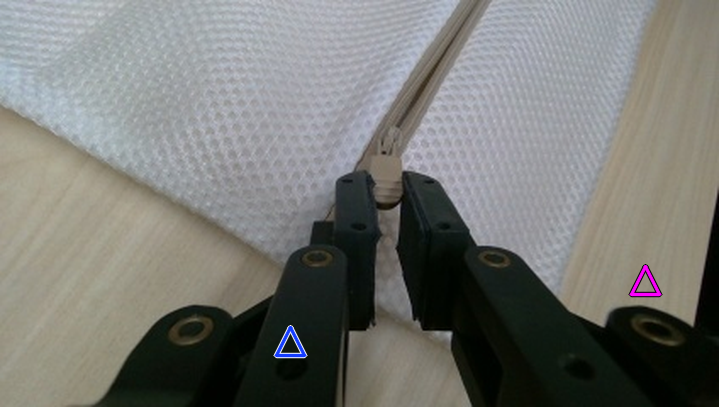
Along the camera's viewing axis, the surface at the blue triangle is 0.054 m out.
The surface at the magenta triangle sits 0.148 m from the camera.
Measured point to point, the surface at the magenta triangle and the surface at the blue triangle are 0.158 m apart.
